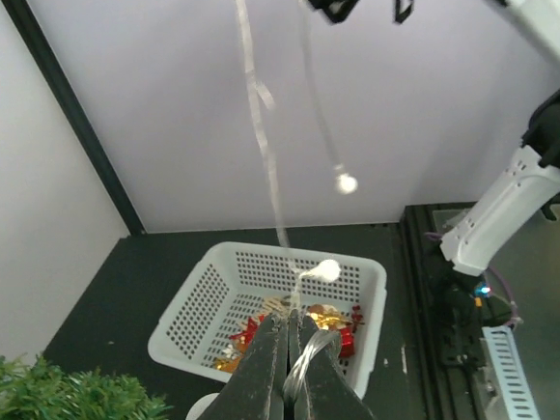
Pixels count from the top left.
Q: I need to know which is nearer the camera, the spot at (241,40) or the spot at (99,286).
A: the spot at (241,40)
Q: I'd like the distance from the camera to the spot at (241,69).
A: 75.6 centimeters
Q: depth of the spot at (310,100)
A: 77.9 centimeters
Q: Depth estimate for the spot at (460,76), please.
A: 70.7 centimeters
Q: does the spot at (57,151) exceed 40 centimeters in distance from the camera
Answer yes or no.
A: yes
